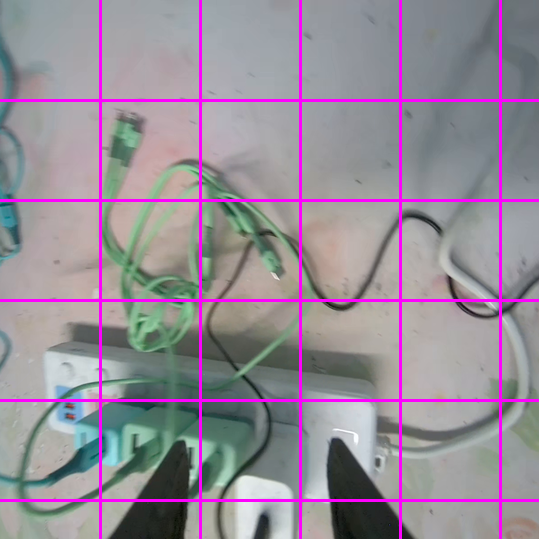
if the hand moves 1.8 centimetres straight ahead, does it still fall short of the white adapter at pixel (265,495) yes
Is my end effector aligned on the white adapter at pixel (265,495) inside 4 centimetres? no
